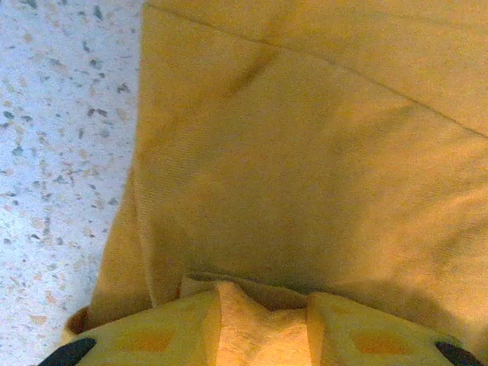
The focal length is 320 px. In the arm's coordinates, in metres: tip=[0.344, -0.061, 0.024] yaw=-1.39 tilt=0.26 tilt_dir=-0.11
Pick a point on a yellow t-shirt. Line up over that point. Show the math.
Yellow t-shirt: at (323, 161)
Going straight down, the gripper lands at: (262, 306)
Offset right in the image ≈ 0.017 m
Offset up in the image ≈ 0.043 m
Image right, in the arm's axes = (cos(yaw), sin(yaw)) = (cos(-1.39), sin(-1.39)) = (0.180, -0.984)
Image up, in the arm's axes = (-sin(yaw), cos(yaw)) = (0.984, 0.180)
Move = offset right × image right + offset up × image up = 0.017 × (0.180, -0.984) + 0.043 × (0.984, 0.180) = (0.045, -0.009) m
New position = tip + move = (0.344, -0.061) + (0.045, -0.009) = (0.389, -0.070) m
Distance to move = √(0.045² + (-0.009)²) = 0.046 m
Lined up before moving (within 0.02 m)? 0.046 ≥ 0.02, so no
